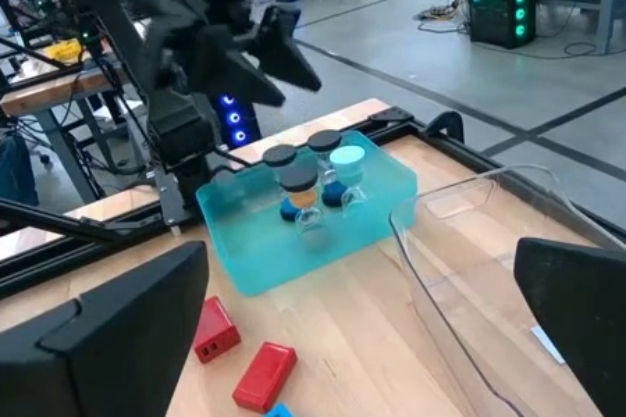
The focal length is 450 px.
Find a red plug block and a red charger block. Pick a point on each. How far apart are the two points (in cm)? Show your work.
Red plug block: pixel (217, 337), depth ~ 45.5 cm
Red charger block: pixel (266, 374), depth ~ 41.4 cm
Offset in the image plane ~ 5.8 cm
Depth offset = 45.5 - 41.4 = 4.1 cm
Distance = sqrt(offset in the image plane**2 + depth offset**2) = sqrt(5.8**2 + 4.1**2) = 7.1 cm
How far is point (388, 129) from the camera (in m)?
0.78
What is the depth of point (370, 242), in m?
0.56
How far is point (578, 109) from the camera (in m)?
2.43
